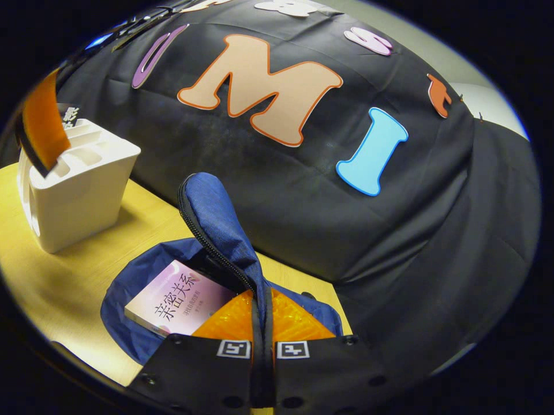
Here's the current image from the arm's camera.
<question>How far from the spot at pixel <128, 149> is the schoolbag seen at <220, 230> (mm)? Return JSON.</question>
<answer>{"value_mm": 334}</answer>
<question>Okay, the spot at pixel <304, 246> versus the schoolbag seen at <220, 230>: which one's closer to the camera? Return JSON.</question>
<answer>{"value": "schoolbag seen at <220, 230>"}</answer>
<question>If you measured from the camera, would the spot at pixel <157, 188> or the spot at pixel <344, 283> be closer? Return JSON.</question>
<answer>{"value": "spot at pixel <157, 188>"}</answer>
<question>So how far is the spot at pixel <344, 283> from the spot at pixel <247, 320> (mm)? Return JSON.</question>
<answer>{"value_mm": 672}</answer>
